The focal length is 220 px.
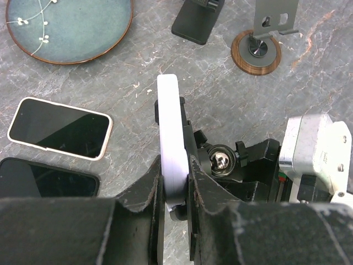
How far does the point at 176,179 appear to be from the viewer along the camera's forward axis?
4.39 inches

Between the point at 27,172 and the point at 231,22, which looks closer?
the point at 27,172

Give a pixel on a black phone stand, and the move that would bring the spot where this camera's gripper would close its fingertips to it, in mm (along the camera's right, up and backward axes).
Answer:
(197, 22), offset (35, 225, -250)

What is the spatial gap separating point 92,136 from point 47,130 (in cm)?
7.1

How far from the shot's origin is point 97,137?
33.6cm

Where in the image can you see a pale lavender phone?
(170, 133)

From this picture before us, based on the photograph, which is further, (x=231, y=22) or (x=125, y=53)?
(x=231, y=22)

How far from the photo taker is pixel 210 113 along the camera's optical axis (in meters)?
0.367

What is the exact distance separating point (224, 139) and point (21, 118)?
0.323 meters

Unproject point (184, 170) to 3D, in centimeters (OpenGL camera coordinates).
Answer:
(0.3, -1.9, -11.1)

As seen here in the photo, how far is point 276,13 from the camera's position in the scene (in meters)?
0.317

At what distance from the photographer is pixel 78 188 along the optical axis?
0.317m

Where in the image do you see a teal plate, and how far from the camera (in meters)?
(69, 24), 0.381 meters

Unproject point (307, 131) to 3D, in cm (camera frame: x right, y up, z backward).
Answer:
(8.0, 0.1, -13.3)

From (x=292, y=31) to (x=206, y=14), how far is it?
0.158 meters

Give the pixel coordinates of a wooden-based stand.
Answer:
(256,50)

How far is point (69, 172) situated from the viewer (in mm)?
320

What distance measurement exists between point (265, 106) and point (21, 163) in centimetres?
40.1

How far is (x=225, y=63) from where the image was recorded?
39.1cm

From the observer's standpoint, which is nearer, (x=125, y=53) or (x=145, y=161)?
(x=145, y=161)

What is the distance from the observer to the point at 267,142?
19.1cm
